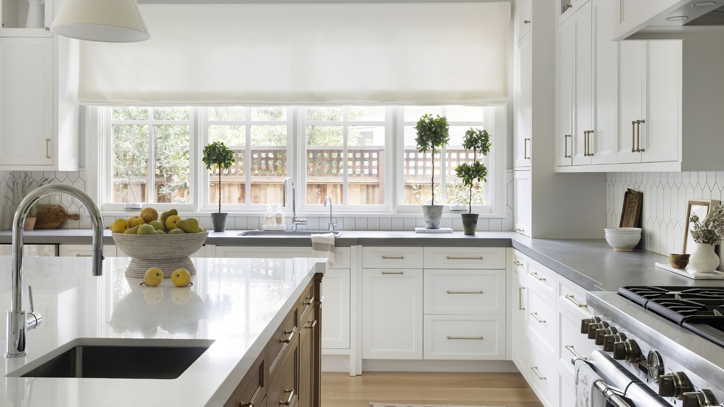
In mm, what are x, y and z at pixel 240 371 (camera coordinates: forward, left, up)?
(1147, 244, -336)

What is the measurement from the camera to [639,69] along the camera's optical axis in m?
2.50

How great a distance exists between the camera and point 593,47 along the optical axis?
297 cm

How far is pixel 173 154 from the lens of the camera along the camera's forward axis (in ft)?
15.0

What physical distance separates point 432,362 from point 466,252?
0.80 meters

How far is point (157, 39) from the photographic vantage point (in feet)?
14.1

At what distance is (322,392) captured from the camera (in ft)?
11.5

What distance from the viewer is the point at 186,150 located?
4.55m

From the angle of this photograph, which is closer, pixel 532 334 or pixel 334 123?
pixel 532 334

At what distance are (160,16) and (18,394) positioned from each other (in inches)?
154

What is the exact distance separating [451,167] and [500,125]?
0.48 m

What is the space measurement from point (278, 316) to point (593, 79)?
7.37 ft

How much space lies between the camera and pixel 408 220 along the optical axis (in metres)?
4.39

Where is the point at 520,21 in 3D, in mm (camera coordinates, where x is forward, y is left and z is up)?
(4055, -1118, 1286)

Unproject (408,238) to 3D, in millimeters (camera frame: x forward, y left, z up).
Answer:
(3746, -301, -231)

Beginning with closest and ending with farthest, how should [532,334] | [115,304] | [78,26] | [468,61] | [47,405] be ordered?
[47,405] < [115,304] < [78,26] < [532,334] < [468,61]

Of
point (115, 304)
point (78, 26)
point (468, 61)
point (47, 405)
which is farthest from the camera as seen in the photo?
point (468, 61)

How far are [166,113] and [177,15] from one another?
756 mm

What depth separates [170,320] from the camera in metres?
1.46

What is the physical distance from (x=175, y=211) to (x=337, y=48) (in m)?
2.59

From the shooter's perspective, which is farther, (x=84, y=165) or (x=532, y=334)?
(x=84, y=165)

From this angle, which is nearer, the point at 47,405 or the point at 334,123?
the point at 47,405

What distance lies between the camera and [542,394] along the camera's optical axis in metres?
3.01
